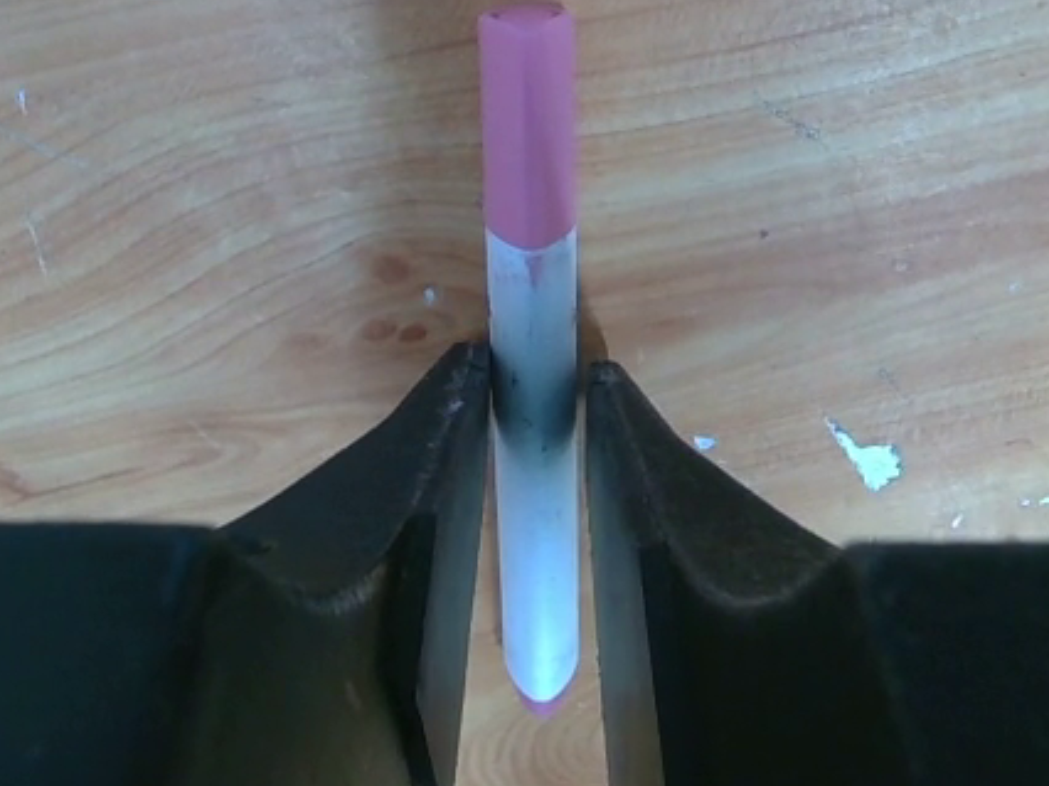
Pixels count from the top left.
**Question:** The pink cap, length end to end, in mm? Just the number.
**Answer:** 33

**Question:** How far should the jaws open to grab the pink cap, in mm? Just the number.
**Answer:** 12

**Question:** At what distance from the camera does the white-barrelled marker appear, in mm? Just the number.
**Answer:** 149

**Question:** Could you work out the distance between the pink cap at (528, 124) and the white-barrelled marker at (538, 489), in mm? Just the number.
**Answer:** 58

